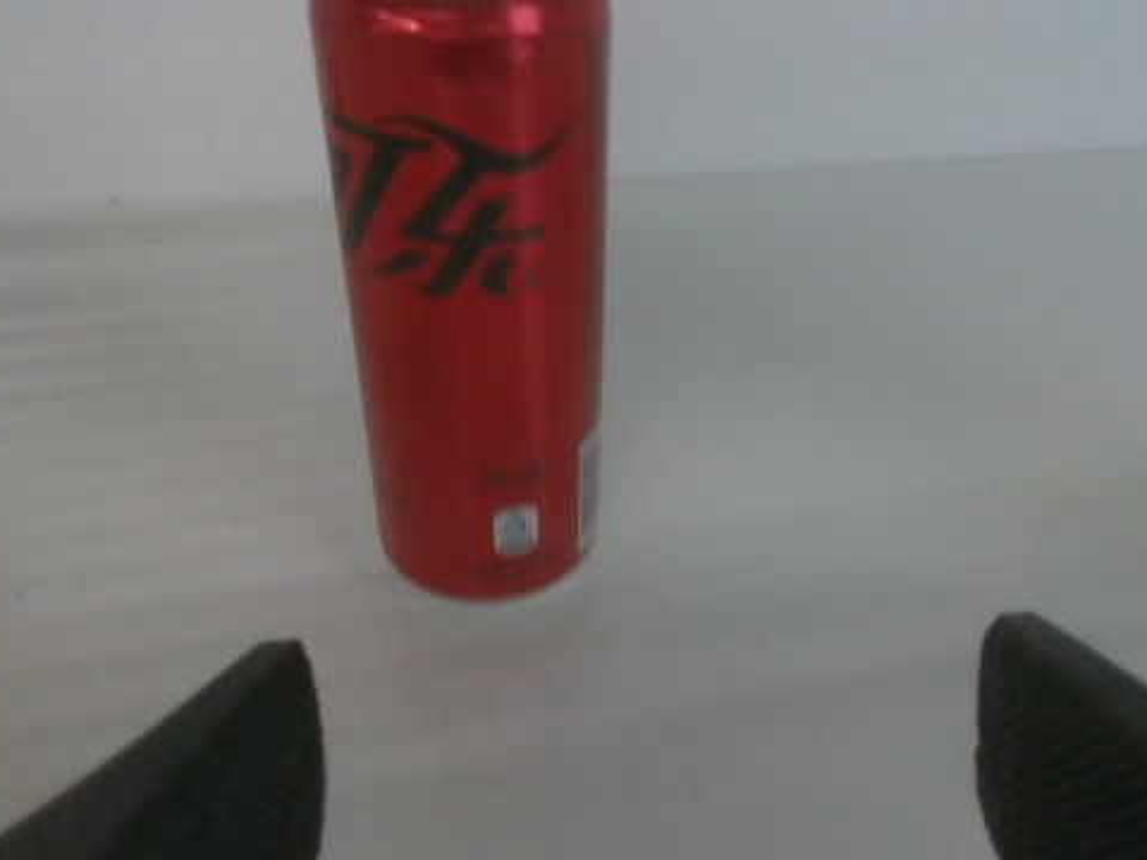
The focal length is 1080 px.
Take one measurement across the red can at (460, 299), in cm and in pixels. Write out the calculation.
Physical span: about 5.5 cm
Opposite edges: (350, 299), (600, 299)
Apparent span = 600 - 350 = 250 px
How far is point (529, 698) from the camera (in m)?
0.25
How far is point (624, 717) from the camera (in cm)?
25.0
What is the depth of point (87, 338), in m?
0.38
